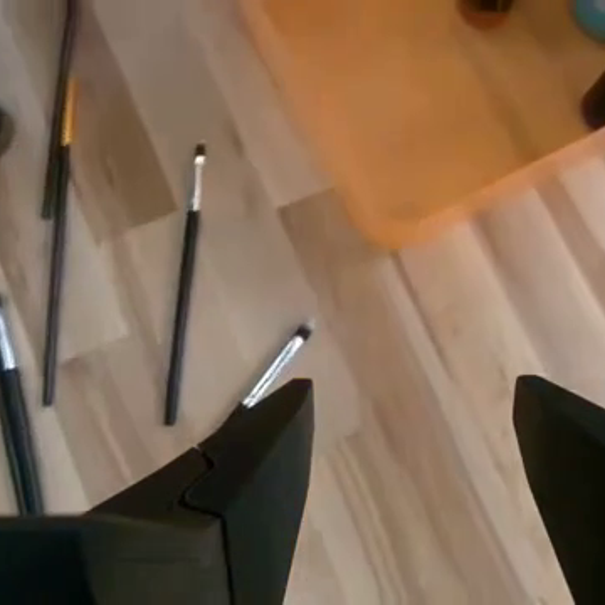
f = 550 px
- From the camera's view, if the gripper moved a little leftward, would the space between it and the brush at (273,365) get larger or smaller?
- Smaller.
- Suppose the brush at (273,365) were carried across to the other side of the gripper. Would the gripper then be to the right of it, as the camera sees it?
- No.
